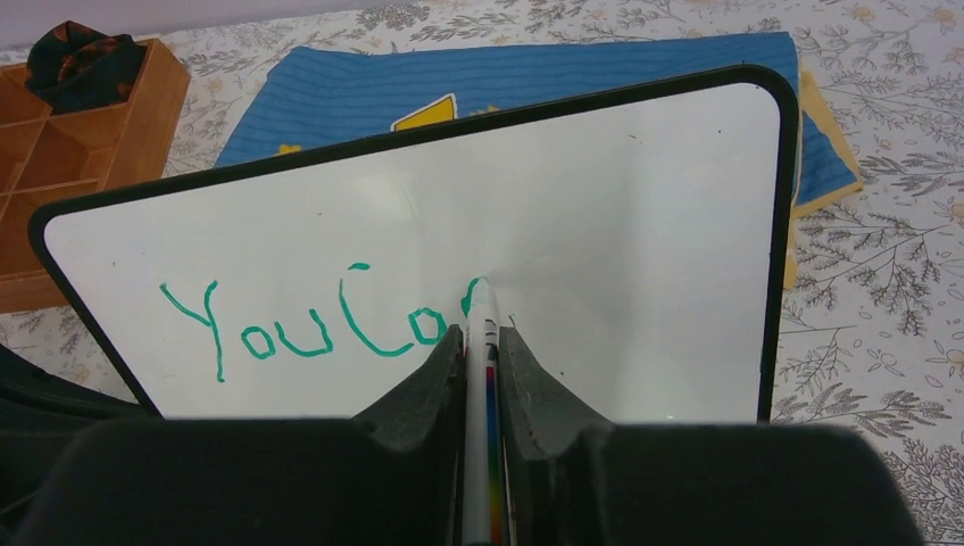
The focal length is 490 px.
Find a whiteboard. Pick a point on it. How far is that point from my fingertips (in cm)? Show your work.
Where the fingertips would meet: pixel (484, 339), depth ≈ 14.9 cm
Whiteboard: pixel (593, 199), depth ≈ 18.4 cm
Ahead = object depth − fingertip depth = 18.4 − 14.9 = 3.5 cm
Right of the fingertips ≈ 4.1 cm
Down from the fingertips ≈ -4.8 cm
Total distance = √(ahead² + right² + down²) = √(3.5² + 4.1² + (-4.8)²) = 7.2 cm
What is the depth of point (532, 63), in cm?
43.6
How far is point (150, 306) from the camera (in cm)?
21.6
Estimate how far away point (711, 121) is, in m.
0.17
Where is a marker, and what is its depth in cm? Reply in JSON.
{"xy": [483, 501], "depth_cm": 9.1}
